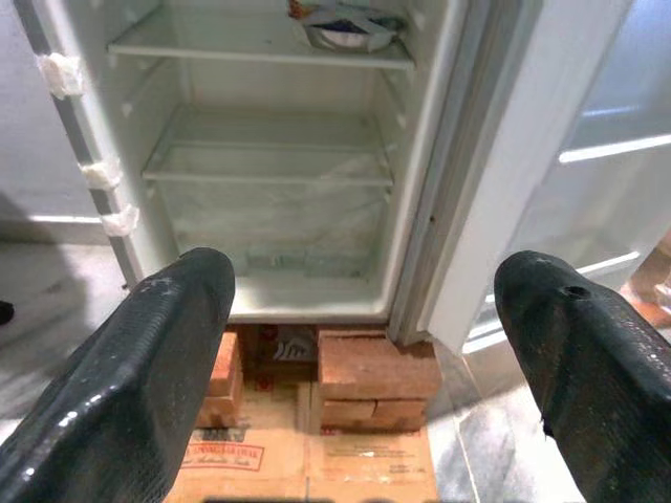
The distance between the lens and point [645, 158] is 0.500 meters.
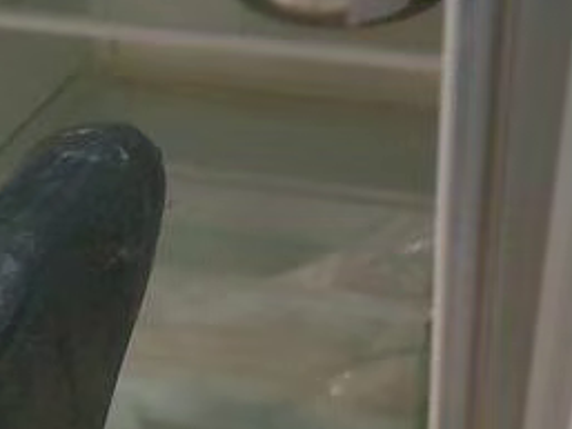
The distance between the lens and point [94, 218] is 0.082 meters.
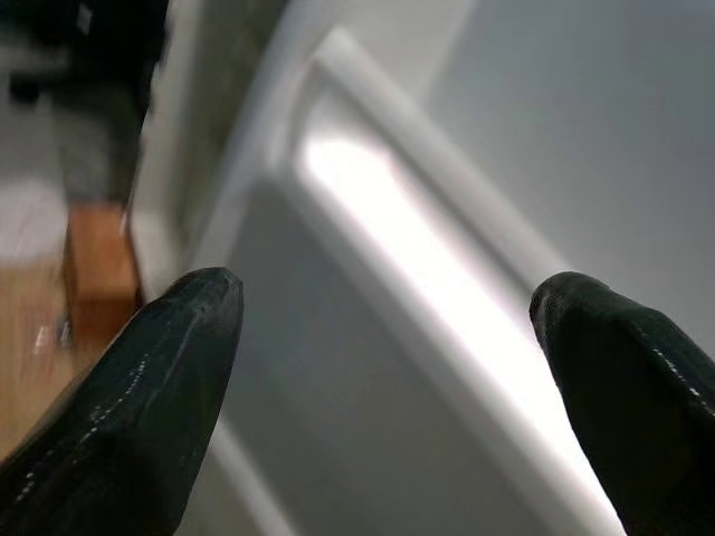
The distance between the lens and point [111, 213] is 0.886 meters.
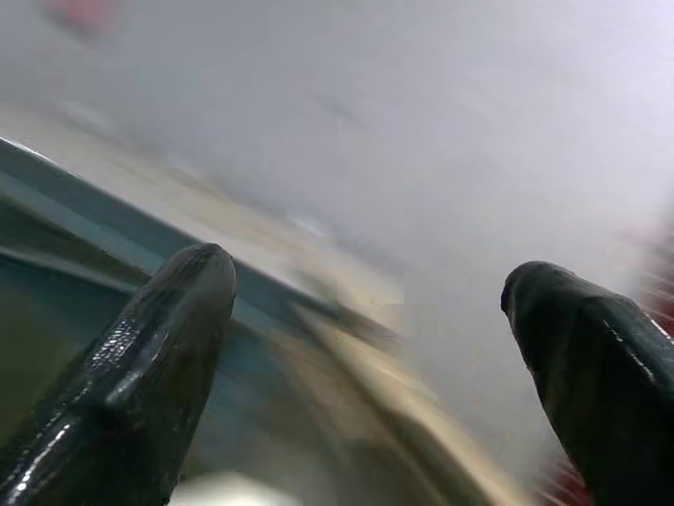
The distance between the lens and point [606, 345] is 0.066 meters.
